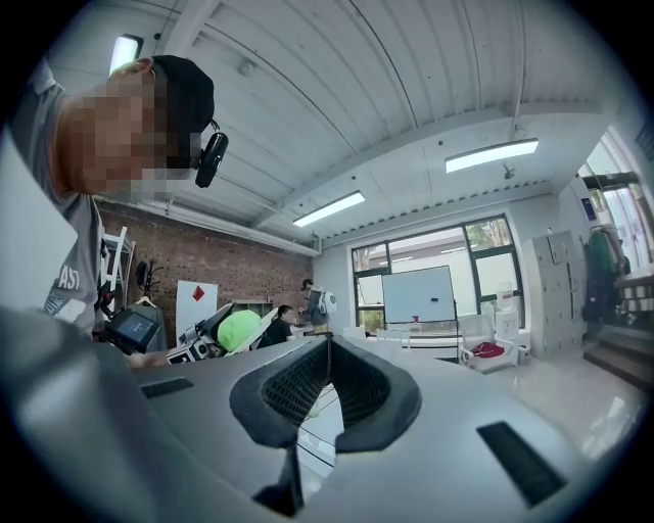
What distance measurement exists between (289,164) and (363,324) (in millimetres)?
3567

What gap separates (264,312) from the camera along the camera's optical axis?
9.513 ft

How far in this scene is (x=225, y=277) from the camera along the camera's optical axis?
98.28 inches

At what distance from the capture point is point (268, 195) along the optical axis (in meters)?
2.230

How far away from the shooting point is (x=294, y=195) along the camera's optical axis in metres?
2.149

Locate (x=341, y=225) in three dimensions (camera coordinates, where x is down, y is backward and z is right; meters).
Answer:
(-0.835, -3.405, 0.314)

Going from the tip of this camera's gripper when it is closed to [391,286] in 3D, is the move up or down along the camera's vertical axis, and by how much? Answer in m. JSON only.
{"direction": "down", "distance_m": 0.384}

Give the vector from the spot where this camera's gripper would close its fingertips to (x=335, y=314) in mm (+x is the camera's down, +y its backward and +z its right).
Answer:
(1254, -3690, 206)

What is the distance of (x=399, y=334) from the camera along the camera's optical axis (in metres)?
1.867

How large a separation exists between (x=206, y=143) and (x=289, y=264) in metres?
2.942

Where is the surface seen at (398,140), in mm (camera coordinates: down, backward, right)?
(-1247, -1260, 716)

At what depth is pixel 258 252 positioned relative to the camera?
10.215 ft

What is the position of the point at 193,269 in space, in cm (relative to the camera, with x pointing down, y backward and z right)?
(11.0, -207.5, -219.8)

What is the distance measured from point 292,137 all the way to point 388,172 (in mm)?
1283

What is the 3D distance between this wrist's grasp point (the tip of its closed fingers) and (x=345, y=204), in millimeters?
2054

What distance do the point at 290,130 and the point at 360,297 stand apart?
3.534 m

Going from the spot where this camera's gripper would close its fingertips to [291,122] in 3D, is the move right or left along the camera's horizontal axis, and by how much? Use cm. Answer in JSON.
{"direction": "left", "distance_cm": 33.4}

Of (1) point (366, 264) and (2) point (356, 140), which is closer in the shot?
(2) point (356, 140)

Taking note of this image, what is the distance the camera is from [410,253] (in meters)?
3.166

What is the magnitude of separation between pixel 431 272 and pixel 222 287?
11.829 feet

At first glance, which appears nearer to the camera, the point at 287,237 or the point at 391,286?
the point at 391,286

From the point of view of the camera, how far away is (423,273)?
2372mm

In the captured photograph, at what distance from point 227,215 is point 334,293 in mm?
3022

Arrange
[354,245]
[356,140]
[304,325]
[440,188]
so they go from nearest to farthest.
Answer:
1. [356,140]
2. [440,188]
3. [304,325]
4. [354,245]

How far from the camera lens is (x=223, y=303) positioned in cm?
237.2

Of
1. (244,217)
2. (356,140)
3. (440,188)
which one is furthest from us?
(244,217)
